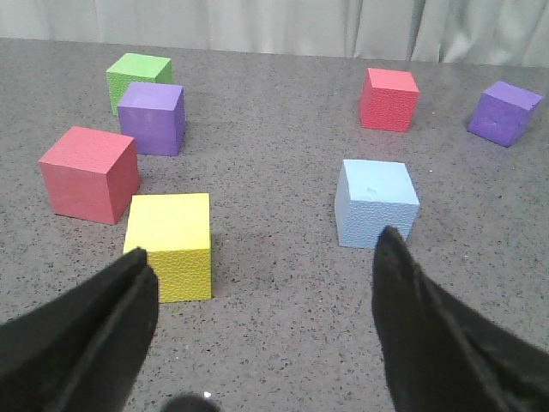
Measured from the camera, is the point at [535, 221] farther than the point at [290, 395]? Return a boolean. true
Measured from the camera, is the point at [256, 374] farther than the point at [149, 279]? Return a boolean. true
Measured from the camera, is the point at [346, 75] farther than the point at [317, 370]? Return a boolean. true
Estimate the camera's range to the point at [301, 318]. No need to be exact. Spell it out. thirty-three centimetres
What's the 3D distance the point at [290, 395] to the point at [535, 221]? No need to be exact. Spell it out. thirty-three centimetres
